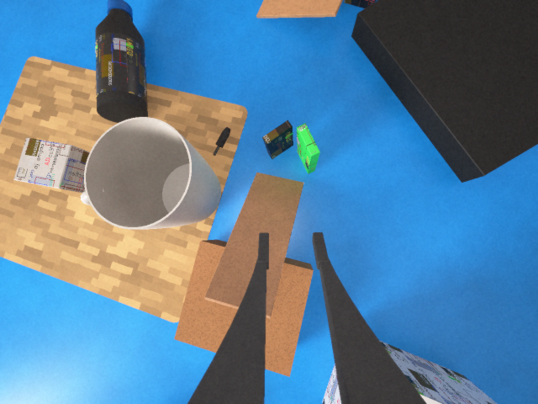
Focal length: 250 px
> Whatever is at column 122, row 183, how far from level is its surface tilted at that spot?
Approx. 86°.
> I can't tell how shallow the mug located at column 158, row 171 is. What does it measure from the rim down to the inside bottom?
Approx. 4 inches.
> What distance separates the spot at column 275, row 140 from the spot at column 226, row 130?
Approx. 3 inches.
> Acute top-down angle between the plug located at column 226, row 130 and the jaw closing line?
Approx. 62°.
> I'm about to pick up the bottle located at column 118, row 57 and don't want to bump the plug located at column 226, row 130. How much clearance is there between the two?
Approx. 4 inches.
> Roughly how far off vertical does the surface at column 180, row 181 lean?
Approx. 90°.
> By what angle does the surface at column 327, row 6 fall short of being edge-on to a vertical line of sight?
Approx. 71°.
